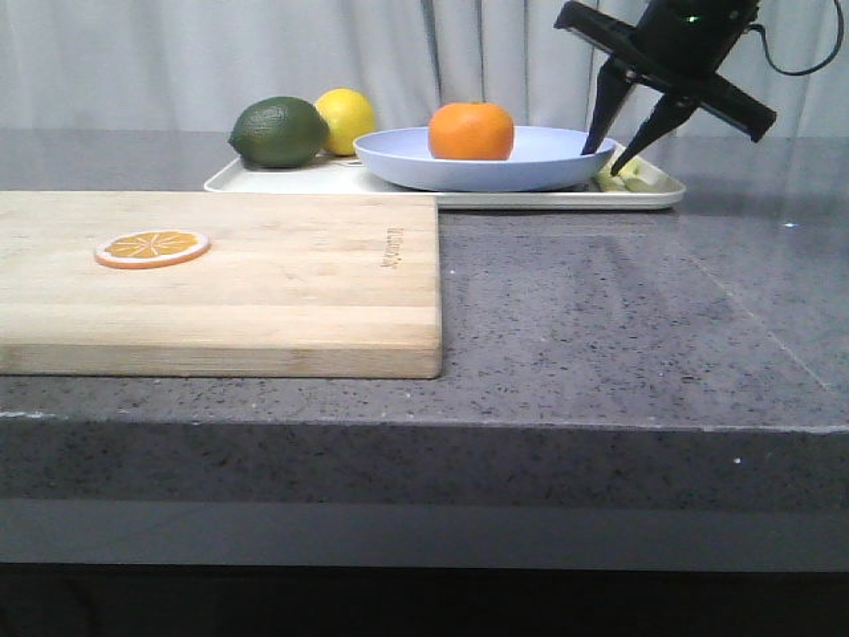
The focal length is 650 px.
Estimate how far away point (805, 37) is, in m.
0.818
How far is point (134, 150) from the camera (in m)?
0.849
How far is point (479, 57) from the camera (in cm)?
79.7
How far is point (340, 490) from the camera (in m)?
0.258
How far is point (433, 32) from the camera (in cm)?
79.7
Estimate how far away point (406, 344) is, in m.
0.266
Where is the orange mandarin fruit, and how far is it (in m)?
(457, 130), 0.532 m
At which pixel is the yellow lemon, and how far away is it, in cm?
(349, 116), 64.3 cm
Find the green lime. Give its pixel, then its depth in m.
(275, 132), 0.586 m
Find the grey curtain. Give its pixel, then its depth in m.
(65, 64), 0.803 m
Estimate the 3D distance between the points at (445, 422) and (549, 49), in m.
0.671
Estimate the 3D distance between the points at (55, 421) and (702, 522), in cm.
26.9
